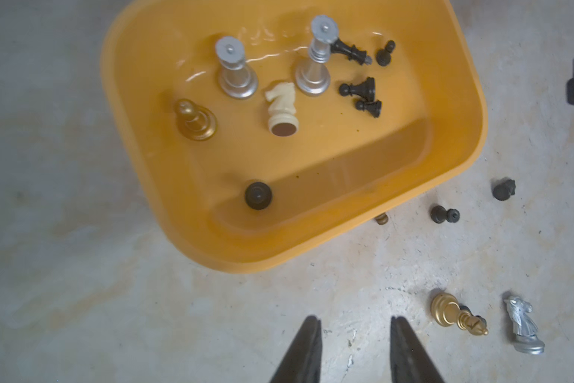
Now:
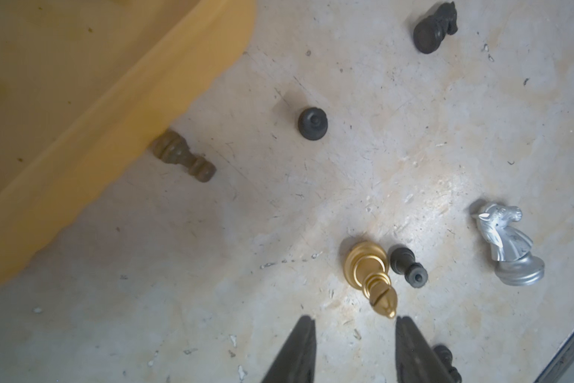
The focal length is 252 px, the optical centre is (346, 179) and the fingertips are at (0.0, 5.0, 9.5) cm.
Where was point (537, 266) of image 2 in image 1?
[540, 343]
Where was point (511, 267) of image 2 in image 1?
[524, 339]
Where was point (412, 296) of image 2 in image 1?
[462, 343]
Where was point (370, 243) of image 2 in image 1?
[451, 295]
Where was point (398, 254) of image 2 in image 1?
[463, 309]
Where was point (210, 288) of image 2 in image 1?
[355, 290]
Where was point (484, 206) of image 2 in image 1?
[511, 296]
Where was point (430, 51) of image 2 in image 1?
[502, 200]
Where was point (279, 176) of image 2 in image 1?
[412, 236]
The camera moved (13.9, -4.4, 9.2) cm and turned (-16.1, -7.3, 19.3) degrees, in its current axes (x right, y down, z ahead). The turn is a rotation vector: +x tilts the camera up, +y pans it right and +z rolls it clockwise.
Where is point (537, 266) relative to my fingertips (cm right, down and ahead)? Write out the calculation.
Same point in image 1: (540, 343)
Lens distortion: small, but non-square pixels can throw off triangulation
Estimated depth ≈ 15.8 cm
Right of the camera ≈ 12.0 cm
Down from the camera ≈ 5.1 cm
From the fingertips = (right, down, depth) - fingertips = (12.0, 5.1, 15.8) - (0.0, 5.0, 9.5) = (12.0, 0.1, 6.3) cm
Would the fingertips close on that exact spot? no
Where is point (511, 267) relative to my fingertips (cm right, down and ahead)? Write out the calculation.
Same point in image 1: (524, 339)
Lens distortion: small
With the camera's turn undone = (524, 339) rotated by (16.1, 7.3, -19.3) degrees = (589, 196)
Parallax in x = 589 - 511 = 78 px
Pixels from centre = 589 - 346 = 243 px
Depth = (focal length × move right - pixels from centre × move ahead) / parallax = (252 × 13.9 - 243 × 9.2) / 78 = (3502.8 - 2235.6) / 78 = 1267.2 / 78 = 16.2 cm
Right of the camera ≈ 10.6 cm
Down from the camera ≈ 5.3 cm
From the fingertips = (right, down, depth) - fingertips = (10.6, 5.3, 16.2) - (0.0, 5.0, 9.5) = (10.6, 0.3, 6.7) cm
Would the fingertips close on that exact spot? no
